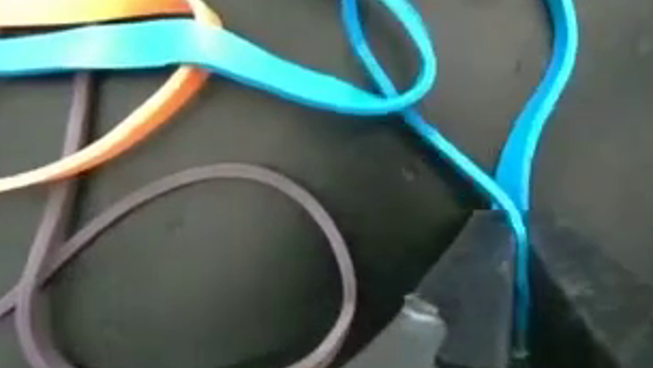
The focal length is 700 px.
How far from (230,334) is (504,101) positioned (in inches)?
2.09

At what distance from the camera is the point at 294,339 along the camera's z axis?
0.347ft

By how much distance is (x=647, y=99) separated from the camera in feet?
0.336

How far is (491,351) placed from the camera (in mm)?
64

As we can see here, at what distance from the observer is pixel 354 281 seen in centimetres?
10.3

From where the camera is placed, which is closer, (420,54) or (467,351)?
(467,351)

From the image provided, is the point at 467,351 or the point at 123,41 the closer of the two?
the point at 467,351

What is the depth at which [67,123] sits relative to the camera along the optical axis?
0.105 meters

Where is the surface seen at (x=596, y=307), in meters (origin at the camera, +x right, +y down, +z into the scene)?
(0.028, 0.013, 0.071)

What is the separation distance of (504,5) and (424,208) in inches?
1.32

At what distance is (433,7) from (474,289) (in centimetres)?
4.7

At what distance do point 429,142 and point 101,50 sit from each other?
4.6cm

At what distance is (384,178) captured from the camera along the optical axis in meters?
0.104

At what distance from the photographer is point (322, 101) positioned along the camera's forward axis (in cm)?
9.6

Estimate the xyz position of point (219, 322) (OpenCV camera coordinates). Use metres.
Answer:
(-0.015, 0.020, 0.106)

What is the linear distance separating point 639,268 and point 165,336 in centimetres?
7.2

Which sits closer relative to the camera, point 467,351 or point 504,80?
point 467,351

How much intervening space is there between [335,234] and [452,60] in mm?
31

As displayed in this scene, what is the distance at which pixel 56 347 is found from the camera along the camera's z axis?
0.351 ft

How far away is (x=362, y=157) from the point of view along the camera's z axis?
104 millimetres

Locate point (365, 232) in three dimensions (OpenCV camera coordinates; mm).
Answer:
(6, 7, 105)
